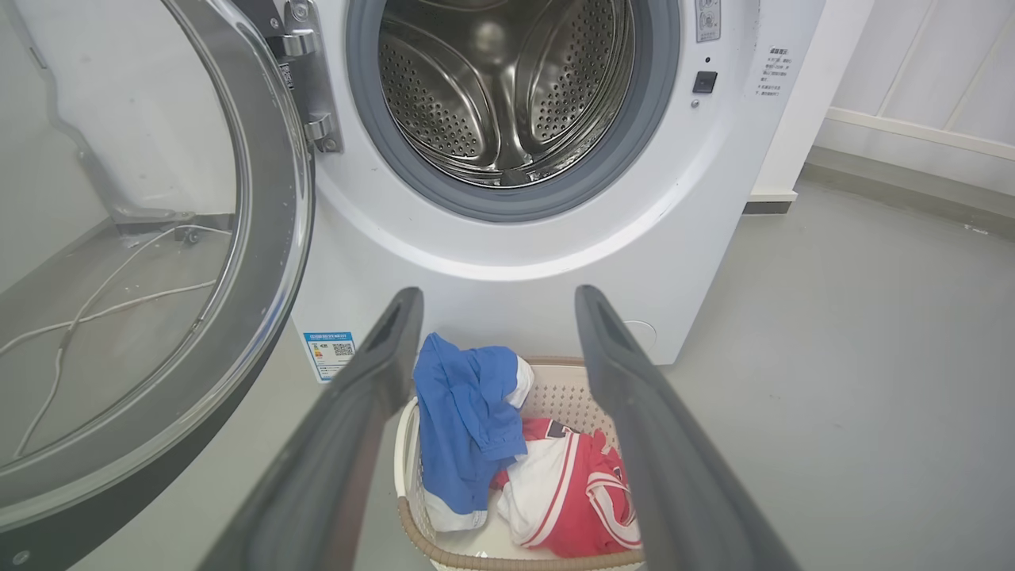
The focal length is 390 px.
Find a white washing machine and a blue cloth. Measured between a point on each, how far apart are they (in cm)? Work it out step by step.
White washing machine: pixel (590, 157), depth ≈ 48.2 cm
Blue cloth: pixel (470, 423), depth ≈ 47.9 cm
Offset in the image plane ≈ 36.1 cm
Depth offset = 48.2 − 47.9 = 0.3 cm
Straight-line distance = √(offset in the image plane² + depth offset²) = √(36.1² + 0.3²) = 36.1 cm
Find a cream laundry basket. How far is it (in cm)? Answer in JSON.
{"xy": [480, 548], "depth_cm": 46.8}
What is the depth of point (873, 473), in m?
0.559
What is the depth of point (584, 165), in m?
0.485
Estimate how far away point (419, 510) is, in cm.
42.0
